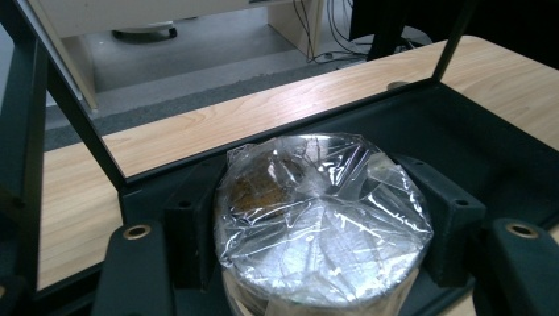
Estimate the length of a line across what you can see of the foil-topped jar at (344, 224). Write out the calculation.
True size ≈ 5.5 cm
Edges: (215, 224), (429, 224)
Apparent size = 429 - 215 = 214 px
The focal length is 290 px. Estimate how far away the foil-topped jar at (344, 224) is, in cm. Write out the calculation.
Depth = focal length × true size / apparent size = 290 × 5.5 / 214 = 7.5 cm
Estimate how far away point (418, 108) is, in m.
0.327
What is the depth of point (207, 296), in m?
0.185
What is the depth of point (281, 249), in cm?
6.8
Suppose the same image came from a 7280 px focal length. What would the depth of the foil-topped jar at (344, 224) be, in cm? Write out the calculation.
Depth = focal length × true size / apparent size = 7280 × 5.5 / 214 = 187.1 cm
